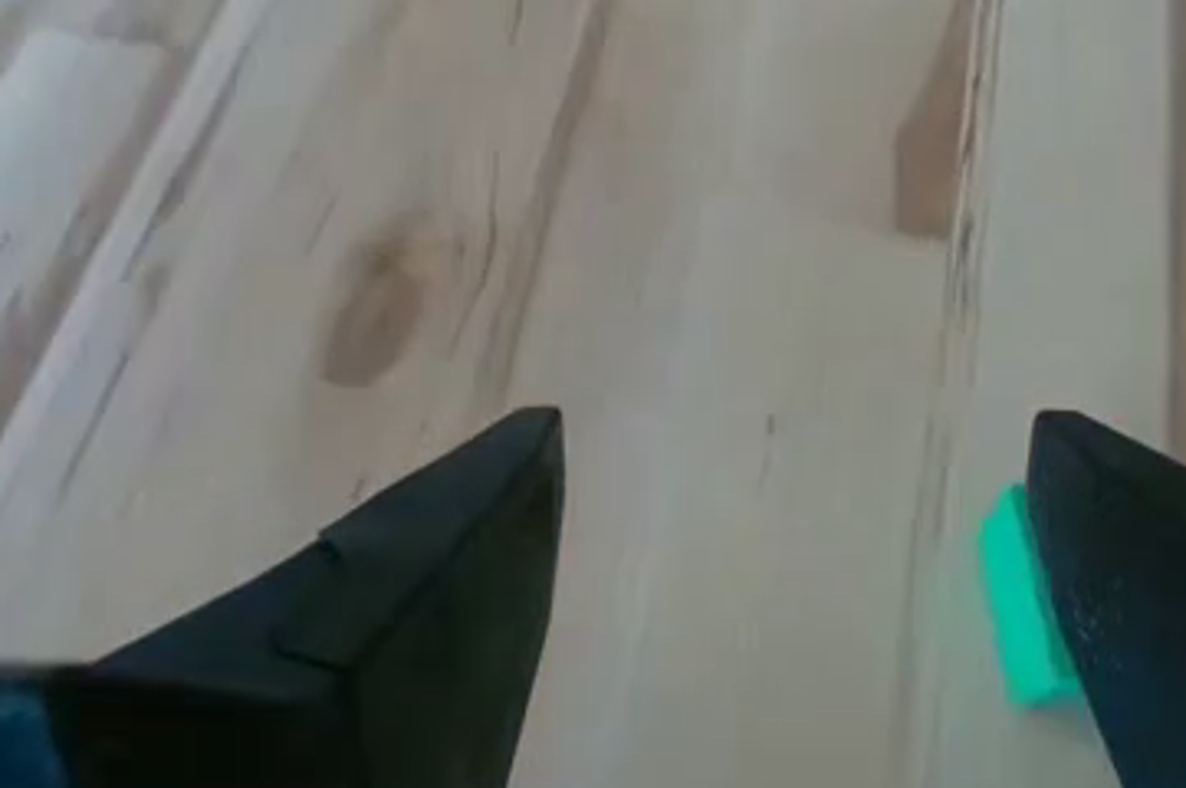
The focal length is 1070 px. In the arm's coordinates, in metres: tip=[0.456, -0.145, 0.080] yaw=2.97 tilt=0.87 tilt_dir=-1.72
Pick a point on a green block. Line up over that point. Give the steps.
Green block: pixel (1043, 678)
Where the gripper would land: (793, 637)
Offset right in the image ≈ 0.039 m
Offset up in the image ≈ -0.008 m
Image right, in the arm's axes = (cos(yaw), sin(yaw)) = (cos(2.97), sin(2.97)) = (-0.985, 0.171)
Image up, in the arm's axes = (-sin(yaw), cos(yaw)) = (-0.171, -0.985)
Move = offset right × image right + offset up × image up = 0.039 × (-0.985, 0.171) + (-0.008) × (-0.171, -0.985) = (-0.037, 0.015) m
Goal = tip + move = (0.456, -0.145) + (-0.037, 0.015) = (0.419, -0.130) m
Distance to move = √((-0.037)² + 0.015²) = 0.040 m
Lined up before the move (within 0.02 m)? 0.040 ≥ 0.02, so no
